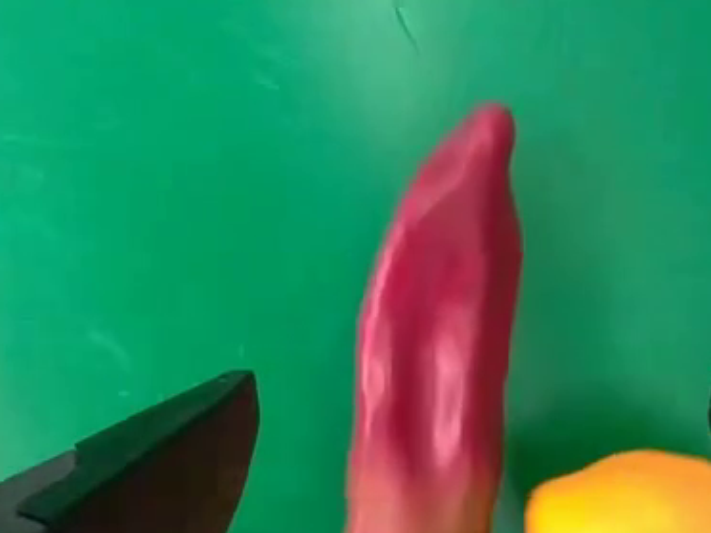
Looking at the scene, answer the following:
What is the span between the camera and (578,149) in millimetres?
171

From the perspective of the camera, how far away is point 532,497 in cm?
16.1

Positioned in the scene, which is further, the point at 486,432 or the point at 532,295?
the point at 532,295

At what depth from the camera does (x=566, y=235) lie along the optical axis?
17.3 cm

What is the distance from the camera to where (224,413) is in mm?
95

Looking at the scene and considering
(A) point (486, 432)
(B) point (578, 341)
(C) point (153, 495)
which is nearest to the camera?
(C) point (153, 495)

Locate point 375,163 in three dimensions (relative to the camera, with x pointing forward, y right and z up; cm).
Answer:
(17.7, 0.6, 2.9)

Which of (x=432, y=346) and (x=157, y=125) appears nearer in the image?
(x=432, y=346)

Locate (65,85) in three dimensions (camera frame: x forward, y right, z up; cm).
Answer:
(18.4, -7.9, 5.0)

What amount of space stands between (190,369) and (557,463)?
11.2cm

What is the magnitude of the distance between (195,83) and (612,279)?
130 millimetres

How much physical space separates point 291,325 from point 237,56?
0.250ft

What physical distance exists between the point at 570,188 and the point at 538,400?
0.206 ft

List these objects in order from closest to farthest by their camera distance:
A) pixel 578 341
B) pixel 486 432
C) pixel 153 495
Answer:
1. pixel 153 495
2. pixel 486 432
3. pixel 578 341

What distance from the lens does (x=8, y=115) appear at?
18.6 centimetres

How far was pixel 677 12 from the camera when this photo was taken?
166 millimetres

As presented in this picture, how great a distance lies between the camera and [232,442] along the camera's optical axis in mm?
98

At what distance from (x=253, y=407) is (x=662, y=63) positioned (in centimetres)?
14.5

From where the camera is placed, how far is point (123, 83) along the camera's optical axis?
0.597ft

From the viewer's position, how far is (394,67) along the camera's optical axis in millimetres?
174

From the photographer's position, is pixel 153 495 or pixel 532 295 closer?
pixel 153 495

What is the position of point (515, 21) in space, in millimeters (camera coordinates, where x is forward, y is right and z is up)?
(171, 45, 68)

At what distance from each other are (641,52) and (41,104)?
16.8cm
